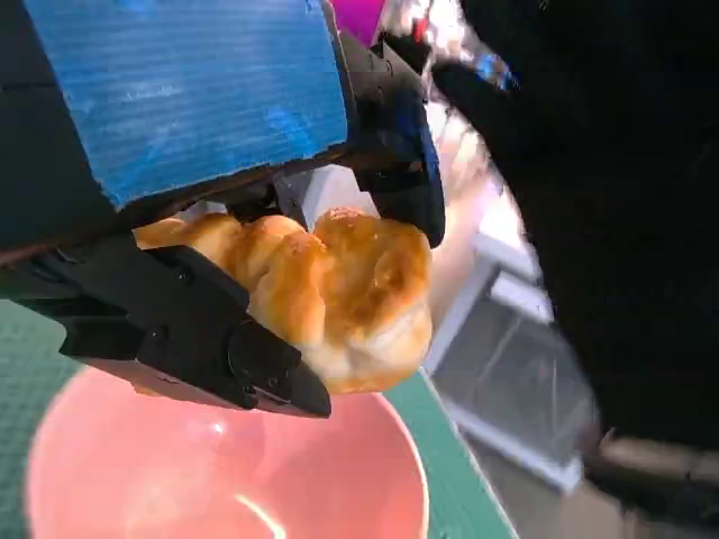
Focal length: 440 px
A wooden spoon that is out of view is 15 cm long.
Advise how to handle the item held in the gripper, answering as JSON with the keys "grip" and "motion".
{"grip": "gentle, just firm enough to hold it without crushing it", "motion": "lower it slowly and release it softly"}
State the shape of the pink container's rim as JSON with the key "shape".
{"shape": "round"}
Depth reading at the spot at x=412, y=519, in centimeters?
About 23.9 cm
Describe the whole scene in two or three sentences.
A black gripper with blue tape on it is holding a golden-brown piece of bread, or something that looks like it, above a pink bowl. The bowl sits on a green surface. The background is blurry, with a grey object to the right and a large dark area along the right side.
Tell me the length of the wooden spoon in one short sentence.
The wooden spoon is 15 cm long.
What's the camera's distance to the bowl near x=226, y=483, in centimeters?
About 29.0 cm
